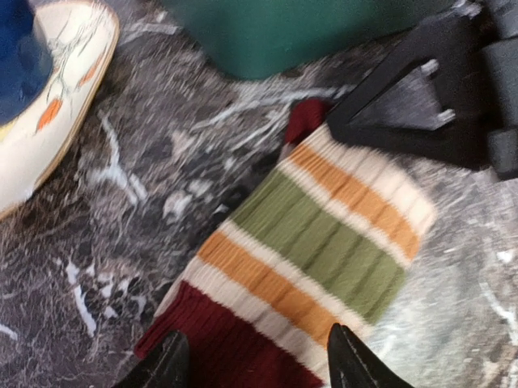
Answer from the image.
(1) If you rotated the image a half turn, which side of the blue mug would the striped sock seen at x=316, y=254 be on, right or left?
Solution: left
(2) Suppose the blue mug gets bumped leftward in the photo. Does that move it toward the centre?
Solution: no
